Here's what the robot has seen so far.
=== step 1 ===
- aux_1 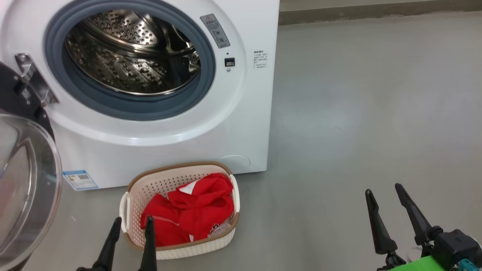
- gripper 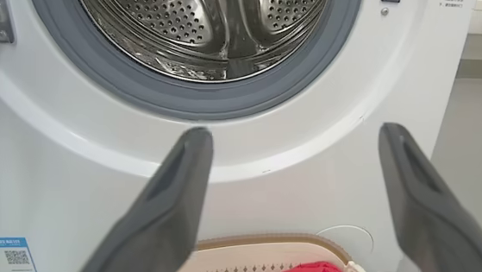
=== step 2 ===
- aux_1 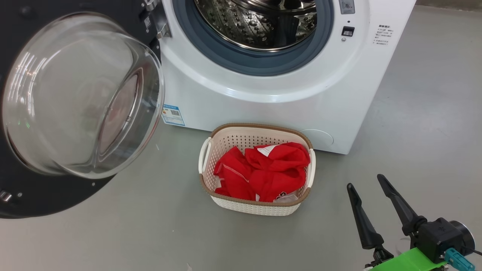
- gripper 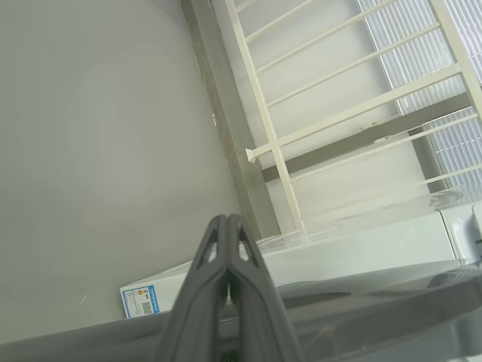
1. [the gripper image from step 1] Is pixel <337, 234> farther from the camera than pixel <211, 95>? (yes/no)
Yes.
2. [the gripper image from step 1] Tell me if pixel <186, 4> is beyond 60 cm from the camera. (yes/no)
Yes.
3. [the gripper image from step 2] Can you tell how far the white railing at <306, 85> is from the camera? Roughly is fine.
131 cm.
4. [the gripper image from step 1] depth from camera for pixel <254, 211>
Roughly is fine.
58 cm.
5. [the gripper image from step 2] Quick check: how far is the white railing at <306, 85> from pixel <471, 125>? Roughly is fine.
65 cm.
